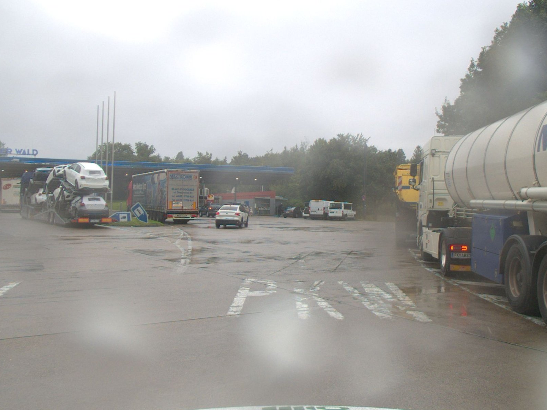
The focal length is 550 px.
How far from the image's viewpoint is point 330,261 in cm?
1528

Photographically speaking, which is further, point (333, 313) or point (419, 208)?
point (419, 208)

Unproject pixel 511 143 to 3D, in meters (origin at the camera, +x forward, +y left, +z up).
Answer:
(9.20, -3.99, 0.98)

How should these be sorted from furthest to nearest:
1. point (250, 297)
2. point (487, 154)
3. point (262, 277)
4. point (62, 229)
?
point (62, 229) → point (262, 277) → point (487, 154) → point (250, 297)

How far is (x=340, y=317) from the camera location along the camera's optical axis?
7.51 meters

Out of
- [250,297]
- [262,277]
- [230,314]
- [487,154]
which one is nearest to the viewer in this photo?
[230,314]

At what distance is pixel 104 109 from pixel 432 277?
42.3 metres

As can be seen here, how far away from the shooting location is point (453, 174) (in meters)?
13.1

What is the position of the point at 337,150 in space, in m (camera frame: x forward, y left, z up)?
(74.69, -8.75, 7.08)

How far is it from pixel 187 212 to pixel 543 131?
35.9 m

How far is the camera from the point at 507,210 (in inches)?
392

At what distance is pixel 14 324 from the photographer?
6755mm

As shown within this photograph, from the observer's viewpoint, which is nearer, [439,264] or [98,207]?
[439,264]

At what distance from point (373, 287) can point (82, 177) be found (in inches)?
983

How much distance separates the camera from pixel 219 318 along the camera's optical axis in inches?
289

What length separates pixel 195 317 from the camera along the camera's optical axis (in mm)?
7332

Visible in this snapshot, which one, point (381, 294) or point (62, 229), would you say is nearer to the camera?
point (381, 294)

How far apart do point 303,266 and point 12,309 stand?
7450 mm

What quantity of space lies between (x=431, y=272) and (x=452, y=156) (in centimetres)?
286

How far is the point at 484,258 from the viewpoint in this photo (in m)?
10.3

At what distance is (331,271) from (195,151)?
31.0 meters

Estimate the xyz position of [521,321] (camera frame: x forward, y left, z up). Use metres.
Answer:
(7.52, -3.39, -1.52)

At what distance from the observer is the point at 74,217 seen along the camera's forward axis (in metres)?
31.2
